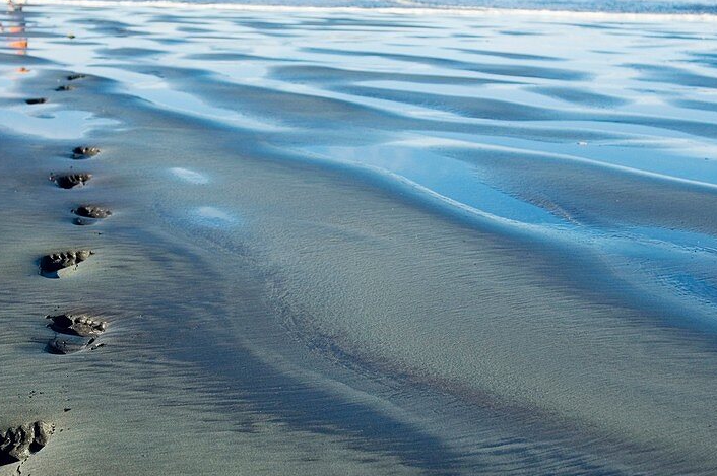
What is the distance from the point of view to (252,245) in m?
3.31

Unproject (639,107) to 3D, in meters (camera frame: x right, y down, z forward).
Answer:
(1.69, -0.79, 6.24)

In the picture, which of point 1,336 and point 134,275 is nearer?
point 1,336

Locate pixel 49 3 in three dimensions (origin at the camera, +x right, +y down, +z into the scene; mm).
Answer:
(-4855, -3688, 15590)

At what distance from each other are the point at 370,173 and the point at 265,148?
72 centimetres

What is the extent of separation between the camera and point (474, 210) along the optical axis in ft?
12.6

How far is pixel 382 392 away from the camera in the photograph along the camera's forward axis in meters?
2.21

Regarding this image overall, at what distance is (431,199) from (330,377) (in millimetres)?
1794

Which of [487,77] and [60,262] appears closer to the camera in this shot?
[60,262]

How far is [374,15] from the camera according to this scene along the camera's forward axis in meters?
13.2

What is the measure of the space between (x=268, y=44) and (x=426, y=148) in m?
4.95

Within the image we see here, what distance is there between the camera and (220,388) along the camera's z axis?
2189 millimetres

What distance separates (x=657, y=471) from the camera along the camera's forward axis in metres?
1.91

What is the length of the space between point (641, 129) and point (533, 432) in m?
3.83

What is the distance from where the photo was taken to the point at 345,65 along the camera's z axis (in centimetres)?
804

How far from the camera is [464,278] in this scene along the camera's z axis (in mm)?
3034

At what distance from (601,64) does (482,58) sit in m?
0.95

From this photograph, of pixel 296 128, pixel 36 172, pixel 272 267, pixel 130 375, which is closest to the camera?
pixel 130 375

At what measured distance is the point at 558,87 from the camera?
274 inches

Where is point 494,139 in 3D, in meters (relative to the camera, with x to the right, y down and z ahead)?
(0.69, -0.50, 5.23)

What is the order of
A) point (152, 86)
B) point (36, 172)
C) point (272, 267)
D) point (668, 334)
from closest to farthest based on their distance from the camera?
point (668, 334) → point (272, 267) → point (36, 172) → point (152, 86)

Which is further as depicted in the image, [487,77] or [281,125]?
[487,77]

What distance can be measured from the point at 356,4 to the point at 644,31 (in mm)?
5228
